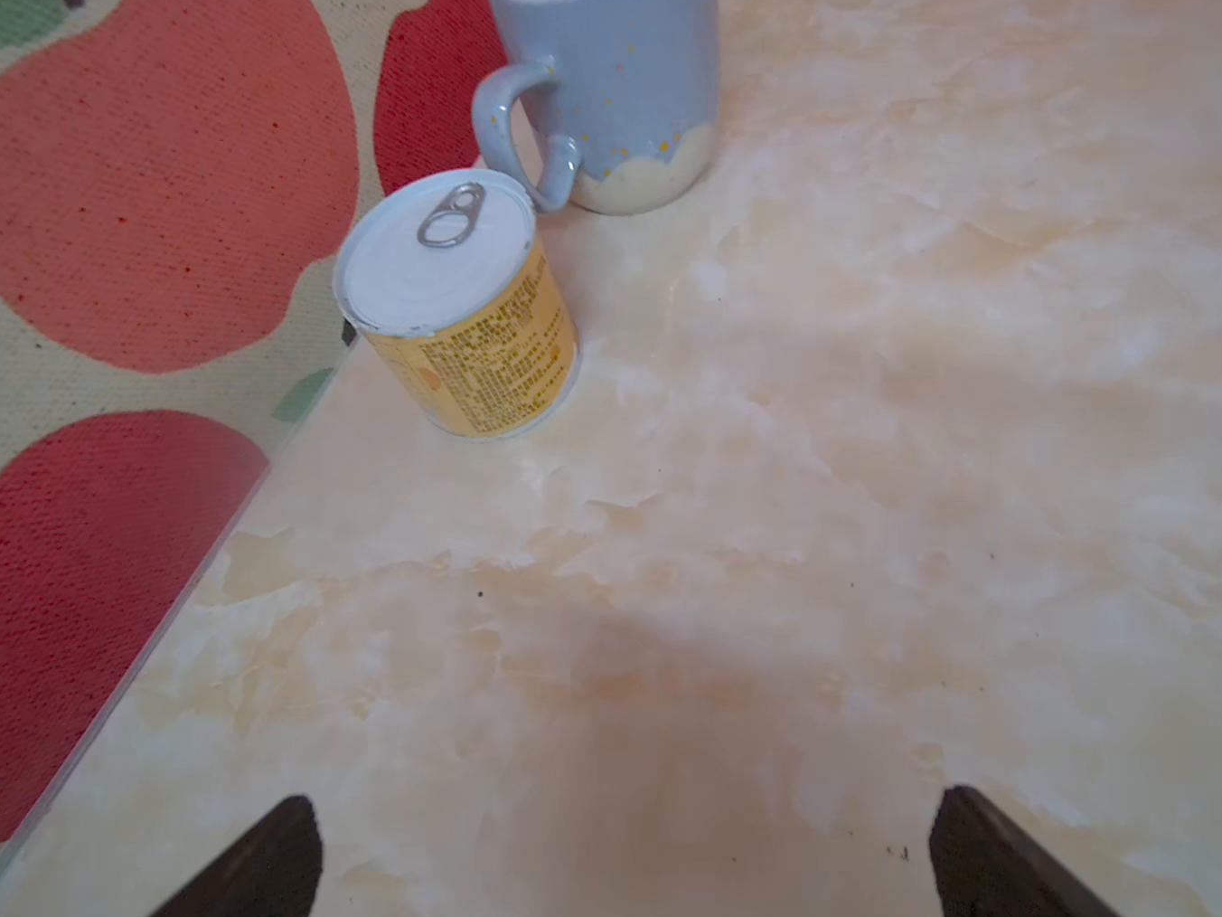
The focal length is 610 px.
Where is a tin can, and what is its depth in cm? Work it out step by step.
Position in the image: (444, 281)
Endpoints: (368, 340), (553, 277)
Apparent size = sqrt((553 - 368)**2 + (340 - 277)**2) = 195 px
Actual size ~ 6.6 cm
Distance = focal length * actual size / apparent size = 610 * 6.6 / 195 = 20.6 cm
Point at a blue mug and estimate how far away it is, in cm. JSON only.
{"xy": [606, 14], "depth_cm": 21.4}
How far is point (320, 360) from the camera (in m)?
0.340
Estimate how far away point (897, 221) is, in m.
0.254
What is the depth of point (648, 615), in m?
0.197
